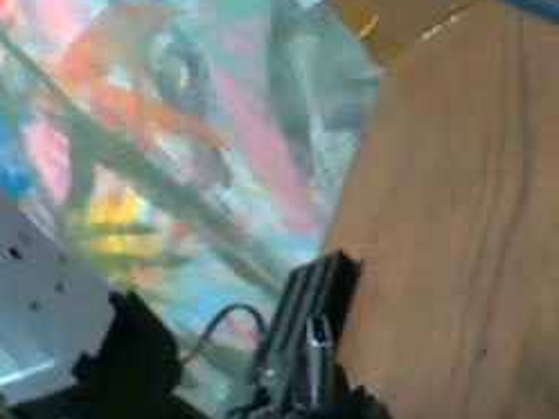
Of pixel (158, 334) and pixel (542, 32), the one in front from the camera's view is pixel (158, 334).
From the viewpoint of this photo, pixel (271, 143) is 105.6 cm away.
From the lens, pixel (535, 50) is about 61.1 cm away.
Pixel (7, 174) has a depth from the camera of 130.0 cm.
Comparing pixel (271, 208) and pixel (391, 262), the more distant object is pixel (271, 208).
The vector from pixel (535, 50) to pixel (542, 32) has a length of 2.7 cm.
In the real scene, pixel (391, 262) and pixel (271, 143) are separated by 52.7 cm, point to point.
